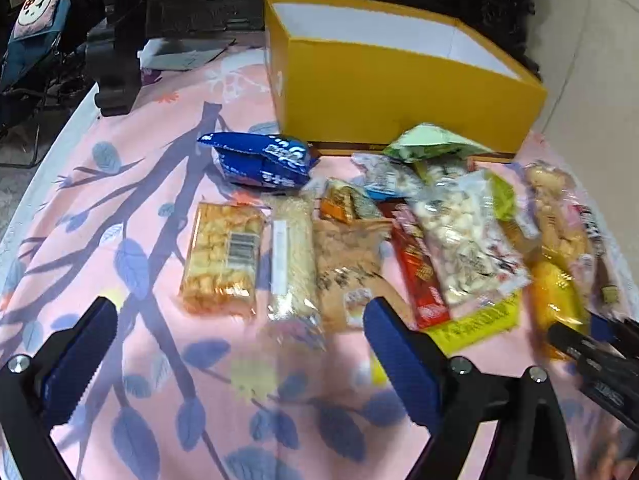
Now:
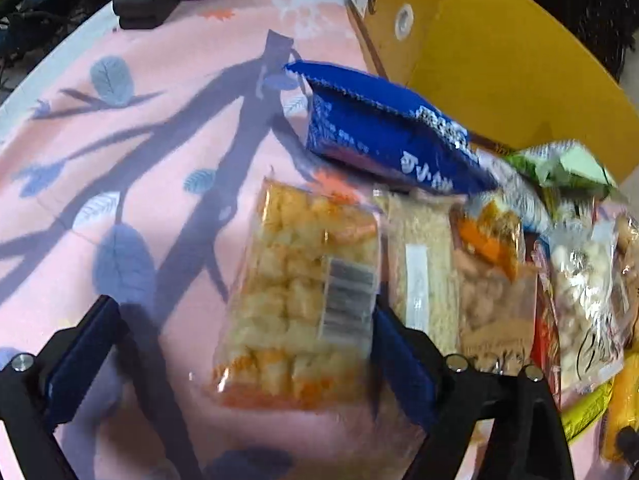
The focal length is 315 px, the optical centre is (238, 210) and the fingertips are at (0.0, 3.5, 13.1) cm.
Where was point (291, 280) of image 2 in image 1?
[213, 245]
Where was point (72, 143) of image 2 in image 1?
[90, 199]
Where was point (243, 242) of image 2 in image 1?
[190, 235]
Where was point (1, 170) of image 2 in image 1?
[48, 220]
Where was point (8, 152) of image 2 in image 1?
[50, 209]
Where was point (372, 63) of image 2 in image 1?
[276, 110]
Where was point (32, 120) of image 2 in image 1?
[61, 188]
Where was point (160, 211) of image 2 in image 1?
[147, 228]
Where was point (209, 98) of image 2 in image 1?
[167, 161]
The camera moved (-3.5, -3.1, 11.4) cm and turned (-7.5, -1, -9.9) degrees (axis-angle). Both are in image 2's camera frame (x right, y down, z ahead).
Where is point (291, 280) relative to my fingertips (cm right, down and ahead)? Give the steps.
Same point in image 1: (213, 245)
Lens distortion: small
Corrected for the turn = (213, 245) rotated by (7.5, 1, 9.9) degrees = (217, 199)
Disparity in y = 199 - 280 = -81 px
Pixels from centre = 199 - 210 = -11 px
Depth = (focal length * move down - pixels from centre * move ahead) / disparity = (315 * (-3.1) - (-11) * 11.4) / (-81) = (-976.5 - (-125.4)) / (-81) = -851.1 / (-81) = 10.5 cm
Right of the camera = (x - centre x) * depth / focal length = (291 - 238) * 10.5 / 315 = 1.8 cm
Down from the camera = (y - centre y) * depth / focal length = (280 - 210) * 10.5 / 315 = 2.3 cm
From the fingertips = (right, down, depth) - fingertips = (1.8, 2.3, 10.5) - (0.0, 3.5, 13.1) = (1.8, -1.2, -2.6) cm
Is that point where the fingertips would close? maybe
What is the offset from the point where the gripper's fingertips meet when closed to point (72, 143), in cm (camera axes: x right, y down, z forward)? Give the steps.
Same point in image 1: (90, 199)
Lens distortion: significant, but it mostly cancels in the depth
Corrected for the turn = (90, 199) rotated by (7.5, 1, 9.9) degrees = (102, 132)
Disparity in x = 102 - 72 = 30 px
Pixels from centre = 102 - 238 = -136 px
Depth = (focal length * move right - pixels from centre * move ahead) / disparity = (315 * (-3.5) - (-136) * 11.4) / 30 = (-1102.5 - (-1550.4)) / 30 = 447.9 / 30 = 14.9 cm
Right of the camera ≈ -8.9 cm
Down from the camera ≈ -3.6 cm
From the fingertips = (right, down, depth) - fingertips = (-8.9, -3.6, 14.9) - (0.0, 3.5, 13.1) = (-8.9, -7.1, 1.8) cm
Is that point where the fingertips would close? no
